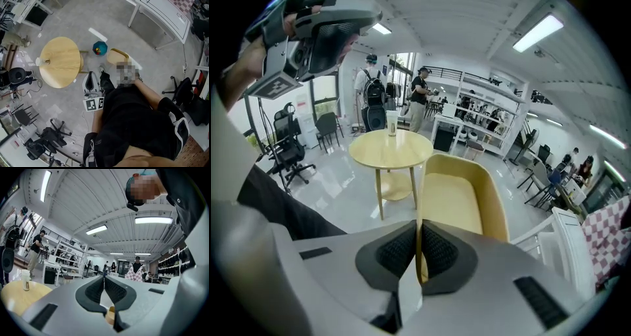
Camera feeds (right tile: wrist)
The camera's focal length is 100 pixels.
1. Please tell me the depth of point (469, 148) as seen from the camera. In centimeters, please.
~176 cm.
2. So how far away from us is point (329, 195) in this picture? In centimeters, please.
~100 cm.
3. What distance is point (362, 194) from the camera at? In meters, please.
~1.14 m.
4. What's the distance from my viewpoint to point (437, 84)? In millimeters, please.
~6215 mm.
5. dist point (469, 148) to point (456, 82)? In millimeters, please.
~7626 mm.
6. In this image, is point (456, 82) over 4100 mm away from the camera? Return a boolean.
True
